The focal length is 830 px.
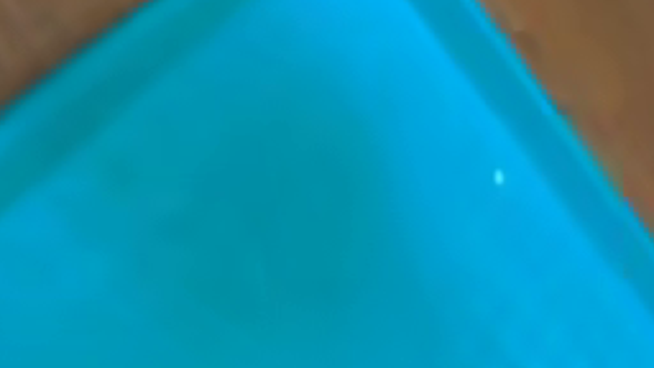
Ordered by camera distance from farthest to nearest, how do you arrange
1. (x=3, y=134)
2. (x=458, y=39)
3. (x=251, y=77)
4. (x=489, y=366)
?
1. (x=458, y=39)
2. (x=489, y=366)
3. (x=251, y=77)
4. (x=3, y=134)

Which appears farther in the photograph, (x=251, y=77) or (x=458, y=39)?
(x=458, y=39)

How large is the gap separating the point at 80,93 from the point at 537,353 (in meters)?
0.173

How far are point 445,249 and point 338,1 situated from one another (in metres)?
0.088

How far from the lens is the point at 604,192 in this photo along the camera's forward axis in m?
0.312

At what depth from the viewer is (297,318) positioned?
236mm

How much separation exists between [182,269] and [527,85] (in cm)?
14.9

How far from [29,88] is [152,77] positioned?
0.030 meters

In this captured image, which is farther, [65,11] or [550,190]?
[550,190]

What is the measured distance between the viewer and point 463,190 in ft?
0.941

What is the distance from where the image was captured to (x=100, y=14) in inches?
9.07

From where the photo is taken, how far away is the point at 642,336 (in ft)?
1.061

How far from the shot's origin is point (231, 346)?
0.726 feet

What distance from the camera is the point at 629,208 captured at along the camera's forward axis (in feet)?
1.048

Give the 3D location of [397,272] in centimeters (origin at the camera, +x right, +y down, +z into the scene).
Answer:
(2.3, 2.8, 26.0)

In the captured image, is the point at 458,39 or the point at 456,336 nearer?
the point at 456,336

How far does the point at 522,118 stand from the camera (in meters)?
0.306

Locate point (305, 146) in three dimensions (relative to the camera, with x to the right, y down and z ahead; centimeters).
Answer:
(-0.5, -1.1, 25.4)

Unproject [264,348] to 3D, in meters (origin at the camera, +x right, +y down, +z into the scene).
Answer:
(-0.016, 0.045, 0.226)

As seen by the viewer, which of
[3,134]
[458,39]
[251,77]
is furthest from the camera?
[458,39]

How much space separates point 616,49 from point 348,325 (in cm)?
21.2

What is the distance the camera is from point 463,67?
0.991ft
